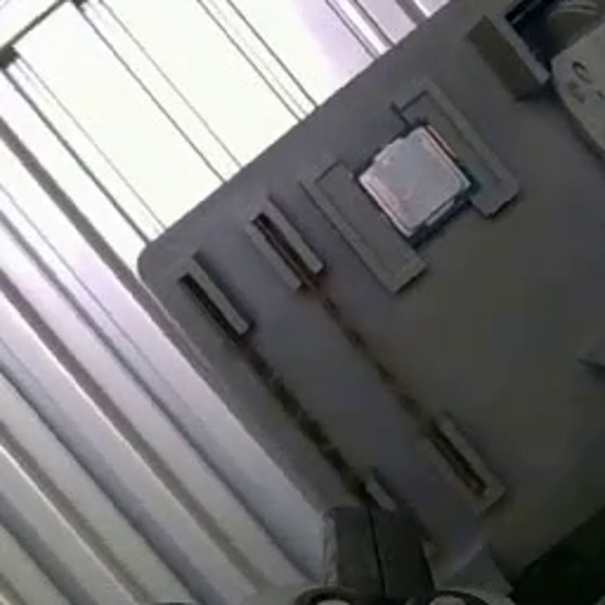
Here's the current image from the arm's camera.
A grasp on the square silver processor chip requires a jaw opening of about 0.033 m.
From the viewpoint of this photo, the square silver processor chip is 0.357 m away.
